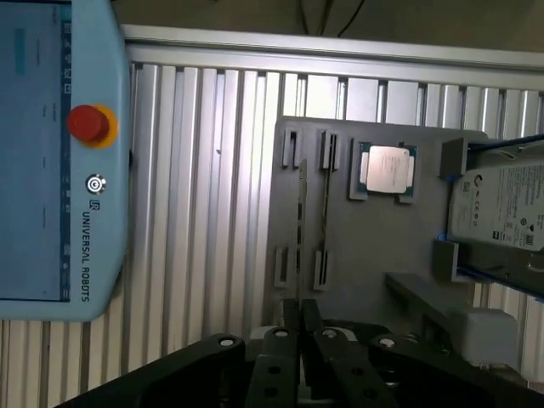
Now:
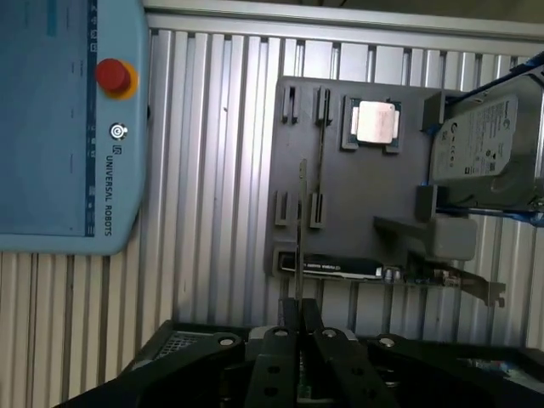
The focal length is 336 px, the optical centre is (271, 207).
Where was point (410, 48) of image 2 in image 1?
[425, 83]
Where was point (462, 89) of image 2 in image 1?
[485, 129]
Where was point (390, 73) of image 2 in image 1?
[403, 110]
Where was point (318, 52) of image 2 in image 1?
[322, 87]
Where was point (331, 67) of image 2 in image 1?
[337, 104]
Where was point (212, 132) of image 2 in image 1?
[204, 178]
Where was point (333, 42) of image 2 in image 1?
[339, 77]
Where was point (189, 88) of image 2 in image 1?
[178, 129]
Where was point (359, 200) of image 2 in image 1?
[369, 254]
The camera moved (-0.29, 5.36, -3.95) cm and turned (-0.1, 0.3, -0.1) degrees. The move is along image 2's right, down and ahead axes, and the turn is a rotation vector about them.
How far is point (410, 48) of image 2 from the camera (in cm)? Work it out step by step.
Match in image 1: (425, 83)
Lens distortion: small
Corrected for the turn = (425, 83) rotated by (0.1, -0.3, 0.1) degrees = (423, 83)
Shift in y = 83 - 48 = 35 px
Pixels from centre = 83 - 207 = -124 px
Depth = (focal length * move down - pixels from centre * move ahead) / shift = (336 * 5.36 - (-124) * (-3.95)) / 35 = (1800.96 - 489.8) / 35 = 1311.16 / 35 = 37.5 cm
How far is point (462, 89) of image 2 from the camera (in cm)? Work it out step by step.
Match in image 1: (485, 129)
Lens distortion: small
Corrected for the turn = (485, 129) rotated by (0.1, -0.3, 0.1) degrees = (483, 129)
Shift in y = 129 - 89 = 40 px
Pixels from centre = 129 - 207 = -78 px
Depth = (focal length * move down - pixels from centre * move ahead) / shift = (336 * 5.36 - (-78) * (-3.95)) / 40 = (1800.96 - 308.1) / 40 = 1492.86 / 40 = 37.3 cm
